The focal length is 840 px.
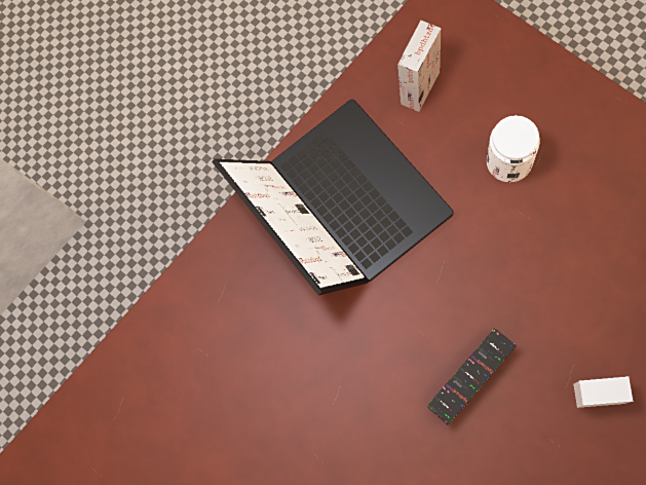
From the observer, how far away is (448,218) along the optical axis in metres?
1.537

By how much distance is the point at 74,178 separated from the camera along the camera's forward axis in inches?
105.13

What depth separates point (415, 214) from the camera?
154.5 cm

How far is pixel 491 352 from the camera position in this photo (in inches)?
56.59

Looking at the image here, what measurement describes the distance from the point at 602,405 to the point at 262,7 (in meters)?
1.814

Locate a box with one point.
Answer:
[471, 376]

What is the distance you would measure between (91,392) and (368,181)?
2.122 ft

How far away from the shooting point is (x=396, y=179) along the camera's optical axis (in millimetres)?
1566

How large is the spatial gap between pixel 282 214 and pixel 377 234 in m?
0.189

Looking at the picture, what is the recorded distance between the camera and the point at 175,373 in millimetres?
1536

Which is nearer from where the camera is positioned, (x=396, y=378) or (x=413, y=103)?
(x=396, y=378)

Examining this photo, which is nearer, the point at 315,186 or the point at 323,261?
the point at 323,261

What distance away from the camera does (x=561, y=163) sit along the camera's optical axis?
1548 millimetres

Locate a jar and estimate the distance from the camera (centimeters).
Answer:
(513,148), 143.6 centimeters

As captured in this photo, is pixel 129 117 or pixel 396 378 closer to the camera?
pixel 396 378

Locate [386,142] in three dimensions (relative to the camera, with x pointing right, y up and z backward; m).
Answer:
(0.121, 0.190, -1.588)

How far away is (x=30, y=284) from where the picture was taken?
102.22 inches

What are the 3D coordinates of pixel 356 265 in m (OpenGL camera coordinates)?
(0.062, -0.042, -1.532)

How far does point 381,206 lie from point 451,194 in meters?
0.132

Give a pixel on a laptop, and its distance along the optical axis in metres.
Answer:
[340,200], 1.568 metres
